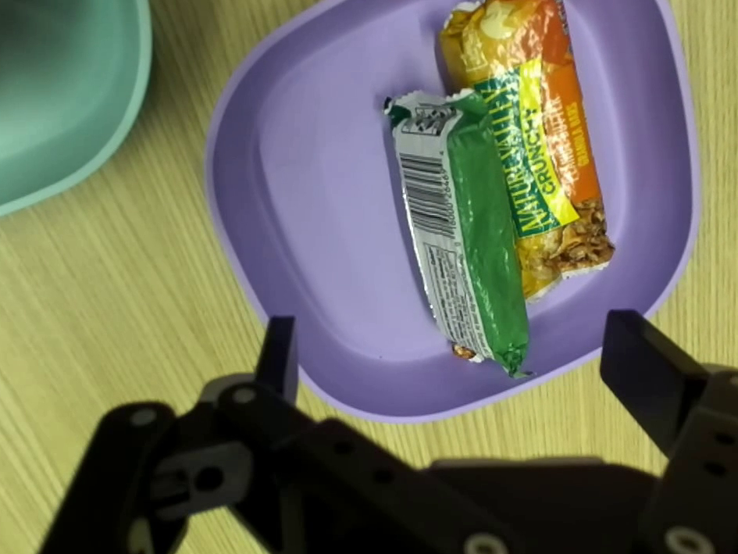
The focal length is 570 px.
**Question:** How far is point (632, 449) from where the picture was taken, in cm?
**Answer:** It's about 34.7 centimetres away.

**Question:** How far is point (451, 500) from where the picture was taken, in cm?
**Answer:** It's about 8.0 centimetres away.

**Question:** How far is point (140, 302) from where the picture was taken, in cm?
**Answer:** It's about 26.1 centimetres away.

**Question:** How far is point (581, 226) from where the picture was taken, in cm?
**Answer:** It's about 23.2 centimetres away.

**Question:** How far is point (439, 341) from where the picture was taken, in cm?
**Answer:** It's about 28.8 centimetres away.

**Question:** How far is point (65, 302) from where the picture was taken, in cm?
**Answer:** It's about 25.5 centimetres away.

